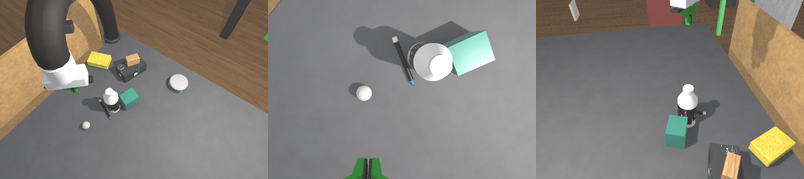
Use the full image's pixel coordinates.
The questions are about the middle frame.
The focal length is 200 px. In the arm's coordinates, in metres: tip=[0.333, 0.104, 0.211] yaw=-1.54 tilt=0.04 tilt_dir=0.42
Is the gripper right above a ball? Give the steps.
Ball: at (364, 93)
Where the gripper would land: (378, 84)
Gap right in the picture ≈ -0.028 m
Gap up in the picture ≈ -0.010 m
Picture right, in the arm's axes = (cos(yaw), sin(yaw)) = (cos(-1.54), sin(-1.54)) = (0.031, -1.000)
Picture up, in the arm's axes = (-sin(yaw), cos(yaw)) = (1.000, 0.031)
Move = gap right × picture right + gap up × picture up = -0.028 × (0.031, -1.000) + (-0.010) × (1.000, 0.031) = (-0.011, 0.028) m
Goal = tip + move = (0.333, 0.104) + (-0.011, 0.028) = (0.322, 0.132) m
Length of the move = √((-0.011)² + 0.028²) = 0.030 m
Lined up (within 0.02 m)? 0.030 ≥ 0.02, so no
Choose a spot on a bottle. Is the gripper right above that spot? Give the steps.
Bottle: at (430, 62)
Where the gripper would land: (378, 84)
Gap right in the picture ≈ 0.074 m
Gap up in the picture ≈ 0.063 m
Picture right, in the arm's axes = (cos(yaw), sin(yaw)) = (cos(-1.54), sin(-1.54)) = (0.031, -1.000)
Picture up, in the arm's axes = (-sin(yaw), cos(yaw)) = (1.000, 0.031)
Move = gap right × picture right + gap up × picture up = 0.074 × (0.031, -1.000) + 0.063 × (1.000, 0.031) = (0.065, -0.072) m
Goal = tip + move = (0.333, 0.104) + (0.065, -0.072) = (0.398, 0.032) m
Length of the move = √(0.065² + (-0.072)²) = 0.097 m
Lined up (within 0.02 m)? 0.097 ≥ 0.02, so no
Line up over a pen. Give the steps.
Pen: at (403, 59)
Where the gripper would land: (378, 84)
Gap right in the picture ≈ 0.050 m
Gap up in the picture ≈ 0.053 m
Picture right, in the arm's axes = (cos(yaw), sin(yaw)) = (cos(-1.54), sin(-1.54)) = (0.031, -1.000)
Picture up, in the arm's axes = (-sin(yaw), cos(yaw)) = (1.000, 0.031)
Move = gap right × picture right + gap up × picture up = 0.050 × (0.031, -1.000) + 0.053 × (1.000, 0.031) = (0.055, -0.048) m
Goal = tip + move = (0.333, 0.104) + (0.055, -0.048) = (0.388, 0.056) m
Length of the move = √(0.055² + (-0.048)²) = 0.073 m
Already lined up (within 0.02 m)? 0.073 ≥ 0.02, so no
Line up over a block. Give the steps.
Block: at (469, 51)
Where the gripper would land: (378, 84)
Gap right in the picture ≈ 0.156 m
Gap up in the picture ≈ 0.072 m
Picture right, in the arm's axes = (cos(yaw), sin(yaw)) = (cos(-1.54), sin(-1.54)) = (0.031, -1.000)
Picture up, in the arm's axes = (-sin(yaw), cos(yaw)) = (1.000, 0.031)
Move = gap right × picture right + gap up × picture up = 0.156 × (0.031, -1.000) + 0.072 × (1.000, 0.031) = (0.077, -0.154) m
Goal = tip + move = (0.333, 0.104) + (0.077, -0.154) = (0.410, -0.050) m
Length of the move = √(0.077² + (-0.154)²) = 0.172 m
Already lined up (within 0.02 m)? 0.172 ≥ 0.02, so no
